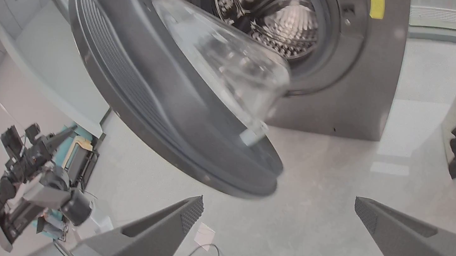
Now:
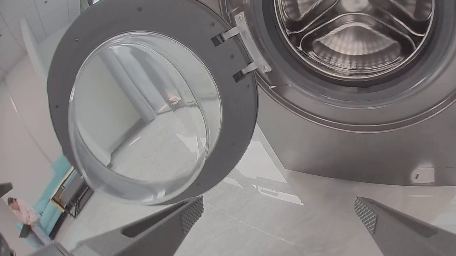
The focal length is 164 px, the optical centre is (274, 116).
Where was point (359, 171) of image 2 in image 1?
[294, 123]
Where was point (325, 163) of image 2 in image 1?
[271, 116]
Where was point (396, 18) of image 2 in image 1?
hidden
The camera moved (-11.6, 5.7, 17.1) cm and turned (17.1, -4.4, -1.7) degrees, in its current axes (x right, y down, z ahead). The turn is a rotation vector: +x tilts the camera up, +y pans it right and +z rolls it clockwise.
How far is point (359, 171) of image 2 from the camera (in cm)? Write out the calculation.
Match in image 1: (294, 123)
Lens distortion: too large to triangulate
Depth by eye ≈ 41.5 cm
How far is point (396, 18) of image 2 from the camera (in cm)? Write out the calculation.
Match in image 1: hidden, so can't triangulate
Depth by eye ≈ 35.4 cm
